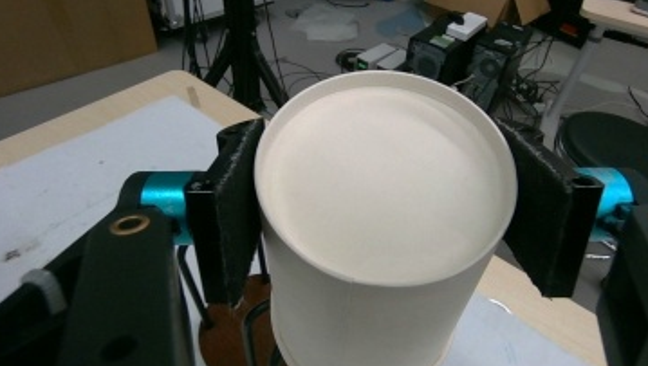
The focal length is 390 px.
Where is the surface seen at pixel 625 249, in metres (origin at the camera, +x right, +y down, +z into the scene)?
(0.054, 0.012, 0.067)

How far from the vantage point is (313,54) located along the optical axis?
6.977ft

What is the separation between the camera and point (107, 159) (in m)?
0.519

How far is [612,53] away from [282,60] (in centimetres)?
148.3

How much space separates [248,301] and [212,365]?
0.200 feet

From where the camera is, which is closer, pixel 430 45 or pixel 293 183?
pixel 293 183

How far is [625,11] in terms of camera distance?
1014 millimetres

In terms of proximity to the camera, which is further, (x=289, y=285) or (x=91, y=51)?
(x=91, y=51)

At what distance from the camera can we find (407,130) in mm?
95

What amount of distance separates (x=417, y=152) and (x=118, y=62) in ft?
6.796

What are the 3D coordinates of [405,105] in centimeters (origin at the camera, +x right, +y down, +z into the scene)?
(2.1, -2.0, 9.9)

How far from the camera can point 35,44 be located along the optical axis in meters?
1.582

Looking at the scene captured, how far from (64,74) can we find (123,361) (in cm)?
205.0

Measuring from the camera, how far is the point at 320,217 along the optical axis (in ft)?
0.274

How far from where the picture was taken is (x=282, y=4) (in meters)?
2.559

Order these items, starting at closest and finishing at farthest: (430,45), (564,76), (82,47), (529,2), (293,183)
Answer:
(293,183)
(430,45)
(82,47)
(564,76)
(529,2)

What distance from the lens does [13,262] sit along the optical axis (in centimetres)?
41.2

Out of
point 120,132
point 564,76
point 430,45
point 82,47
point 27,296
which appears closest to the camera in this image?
point 27,296

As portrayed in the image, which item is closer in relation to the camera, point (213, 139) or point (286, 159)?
point (286, 159)

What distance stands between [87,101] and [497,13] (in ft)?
7.137

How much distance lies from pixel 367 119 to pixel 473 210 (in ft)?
0.110

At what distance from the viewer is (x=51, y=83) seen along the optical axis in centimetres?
171.5

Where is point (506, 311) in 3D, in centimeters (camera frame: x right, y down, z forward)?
(18.6, 13.1, 39.4)
